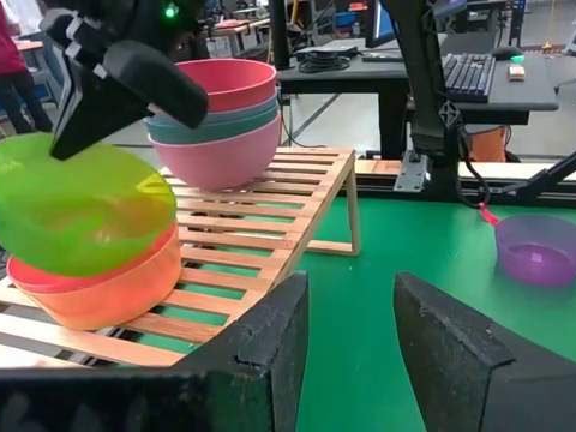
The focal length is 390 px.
Up or down, and how much, to bring the fingers in line with the orange bowl at (97, 288) in the wrist camera picture? (Unit: cm) Round it. Answer in a sentence.

The up/down move of the end effector in its own frame that lines it up with the orange bowl at (97, 288) is 7 centimetres down.

How far does the camera sit from the green bowl at (72, 197)? (Unit: cm) Round it. Answer in a sentence.

Looking through the camera, the green bowl at (72, 197) is about 27 centimetres away.

gripper to the orange bowl at (97, 288): go left or go right? Answer in a sentence.

The side of the gripper that the orange bowl at (97, 288) is on is the left.

From the tips of the fingers, how far forward along the approach axis is the orange bowl at (97, 288)? (Unit: cm) Round it. Answer in a sentence.

The forward distance from the fingertips along the tool axis to the orange bowl at (97, 288) is 12 centimetres.

Tell me the sideways distance I'd have to cover to line up with the green bowl at (72, 197). (Unit: cm) Round it. Answer in a sentence.

The lateral shift required before the jaws line up with the green bowl at (72, 197) is 18 centimetres to the left.

